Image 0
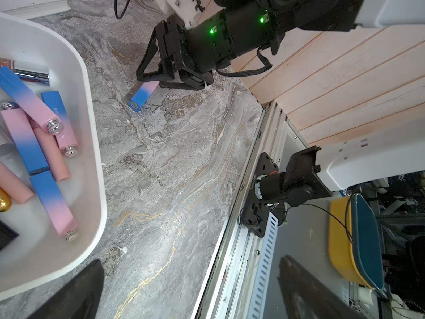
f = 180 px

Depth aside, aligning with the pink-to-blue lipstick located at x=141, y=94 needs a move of 85 mm to the left and 48 mm up.
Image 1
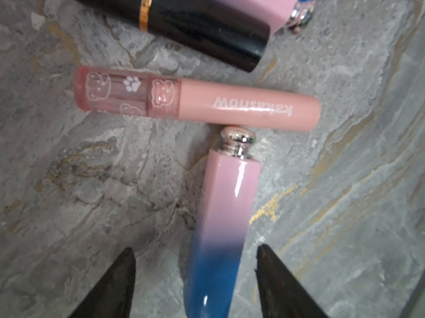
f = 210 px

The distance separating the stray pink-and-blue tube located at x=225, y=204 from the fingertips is 28 mm.
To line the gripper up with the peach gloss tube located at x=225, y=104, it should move 12 mm to the right and 60 mm up.
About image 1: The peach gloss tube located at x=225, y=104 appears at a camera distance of 87 mm.
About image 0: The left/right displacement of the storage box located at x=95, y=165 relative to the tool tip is 103 mm to the left.
